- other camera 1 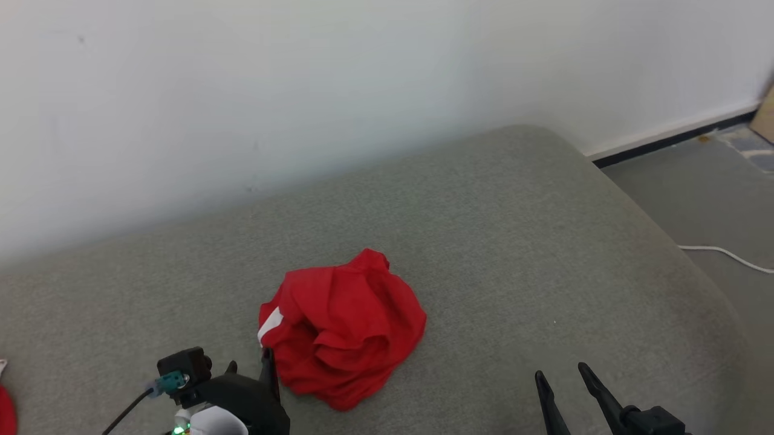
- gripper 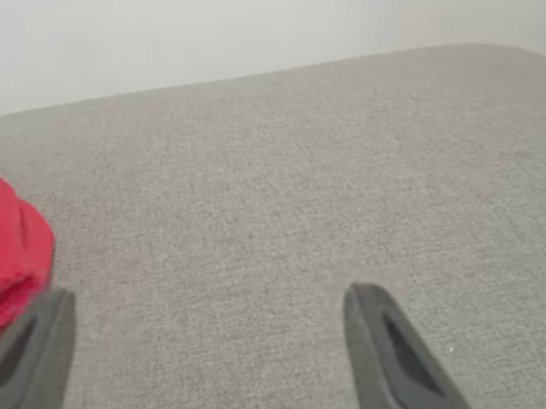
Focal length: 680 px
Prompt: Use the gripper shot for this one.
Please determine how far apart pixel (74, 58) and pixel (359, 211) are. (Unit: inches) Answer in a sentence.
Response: Between pixel (74, 58) and pixel (359, 211), the distance is 17.2 inches.

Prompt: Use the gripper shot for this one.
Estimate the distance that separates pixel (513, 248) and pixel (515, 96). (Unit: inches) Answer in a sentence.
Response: Measured in 3D, the distance from pixel (513, 248) to pixel (515, 96) is 7.2 inches.

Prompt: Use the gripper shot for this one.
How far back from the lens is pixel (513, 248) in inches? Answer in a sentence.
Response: The range from the camera to pixel (513, 248) is 11.6 inches.

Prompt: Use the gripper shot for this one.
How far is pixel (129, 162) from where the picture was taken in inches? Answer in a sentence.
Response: Pixel (129, 162) sits 15.2 inches from the camera.

